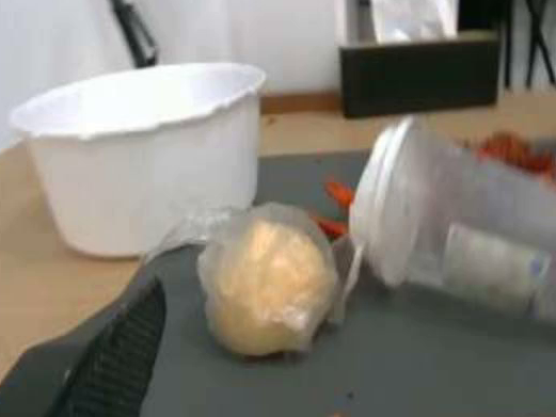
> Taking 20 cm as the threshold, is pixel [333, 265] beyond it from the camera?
Yes
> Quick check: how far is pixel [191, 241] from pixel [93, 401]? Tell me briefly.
distance from pixel [191, 241] to pixel [93, 401] is roughly 38.8 cm
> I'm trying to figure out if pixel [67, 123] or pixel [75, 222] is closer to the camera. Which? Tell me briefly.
Looking at pixel [67, 123] and pixel [75, 222], the camera sits closer to pixel [75, 222].
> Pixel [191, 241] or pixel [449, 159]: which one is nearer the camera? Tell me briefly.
The nearer to the camera, of pixel [191, 241] and pixel [449, 159], is pixel [449, 159].
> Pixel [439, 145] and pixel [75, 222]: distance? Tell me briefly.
Going straight from pixel [439, 145] to pixel [75, 222] covers 30.4 cm.
